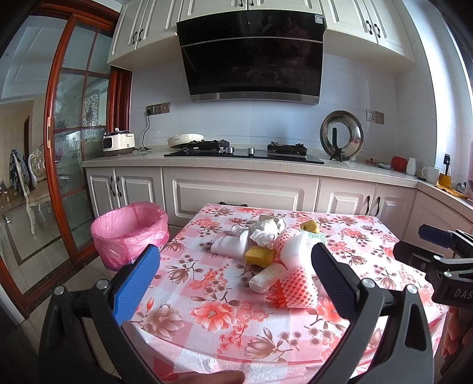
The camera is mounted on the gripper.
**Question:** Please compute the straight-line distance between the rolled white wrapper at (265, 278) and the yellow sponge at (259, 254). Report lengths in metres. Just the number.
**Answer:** 0.07

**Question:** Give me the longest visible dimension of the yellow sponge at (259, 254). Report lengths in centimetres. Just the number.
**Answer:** 7

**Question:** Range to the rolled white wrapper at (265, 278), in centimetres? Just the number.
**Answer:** 35

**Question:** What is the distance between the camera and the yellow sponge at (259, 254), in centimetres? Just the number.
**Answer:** 42

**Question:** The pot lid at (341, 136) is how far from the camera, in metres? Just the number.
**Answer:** 0.90

